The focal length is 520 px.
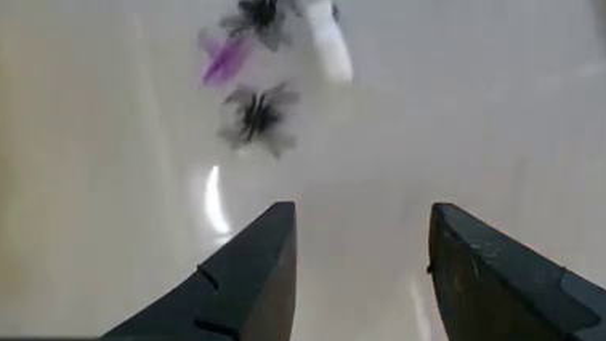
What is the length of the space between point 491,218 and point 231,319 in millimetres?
170

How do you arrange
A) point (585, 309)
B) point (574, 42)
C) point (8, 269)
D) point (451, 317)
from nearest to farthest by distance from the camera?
point (585, 309) < point (451, 317) < point (574, 42) < point (8, 269)

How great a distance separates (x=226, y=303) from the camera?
0.066 metres

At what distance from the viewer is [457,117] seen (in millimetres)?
212

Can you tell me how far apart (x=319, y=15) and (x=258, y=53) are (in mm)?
30

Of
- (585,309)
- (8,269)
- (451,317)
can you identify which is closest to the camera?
(585,309)

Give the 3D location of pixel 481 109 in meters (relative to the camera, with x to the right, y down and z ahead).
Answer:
(0.074, -0.025, 0.211)

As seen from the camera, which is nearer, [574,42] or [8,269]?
[574,42]

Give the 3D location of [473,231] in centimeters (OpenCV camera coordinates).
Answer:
(3.0, 1.1, 9.1)

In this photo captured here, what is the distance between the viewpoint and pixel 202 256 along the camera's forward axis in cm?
22.1

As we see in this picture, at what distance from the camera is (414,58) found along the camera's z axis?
21.4 centimetres

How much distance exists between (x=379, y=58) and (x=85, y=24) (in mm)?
128

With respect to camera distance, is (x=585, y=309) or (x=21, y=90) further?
(x=21, y=90)

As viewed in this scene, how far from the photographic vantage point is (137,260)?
0.733ft

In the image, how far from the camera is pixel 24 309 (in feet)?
0.748

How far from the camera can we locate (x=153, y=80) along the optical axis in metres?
0.224

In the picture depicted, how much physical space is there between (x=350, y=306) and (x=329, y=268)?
1.8 centimetres

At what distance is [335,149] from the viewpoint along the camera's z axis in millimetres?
216

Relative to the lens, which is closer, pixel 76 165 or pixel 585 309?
pixel 585 309

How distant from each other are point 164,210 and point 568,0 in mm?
190

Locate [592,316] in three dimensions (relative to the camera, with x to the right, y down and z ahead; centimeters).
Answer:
(3.5, 1.8, 6.3)

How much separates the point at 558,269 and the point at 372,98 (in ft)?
0.481

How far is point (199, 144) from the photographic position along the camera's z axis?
0.728 ft
